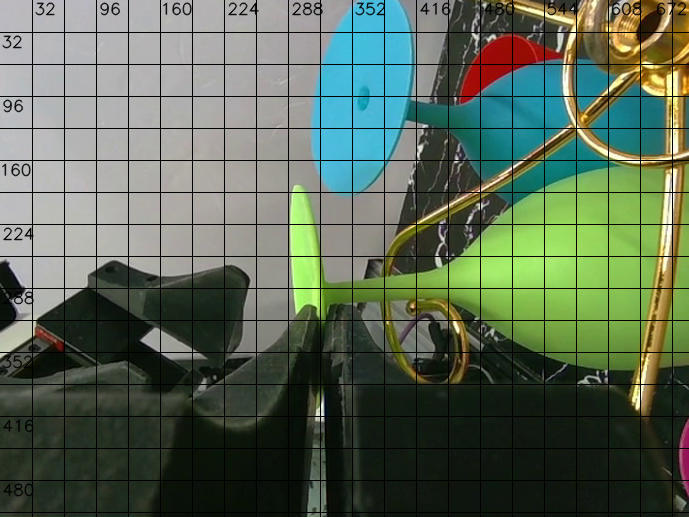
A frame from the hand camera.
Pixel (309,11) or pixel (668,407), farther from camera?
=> Pixel (309,11) is farther.
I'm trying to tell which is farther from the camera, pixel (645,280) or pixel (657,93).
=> Pixel (645,280) is deeper.
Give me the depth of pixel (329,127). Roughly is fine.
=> I'd estimate 207 millimeters.
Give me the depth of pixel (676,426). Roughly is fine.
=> 384 millimeters, roughly.
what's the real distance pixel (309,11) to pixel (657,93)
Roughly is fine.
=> Just about 584 millimeters.
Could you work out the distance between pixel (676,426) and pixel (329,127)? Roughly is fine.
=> They're about 379 millimeters apart.
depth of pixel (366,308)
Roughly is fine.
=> I'd say 824 millimeters.
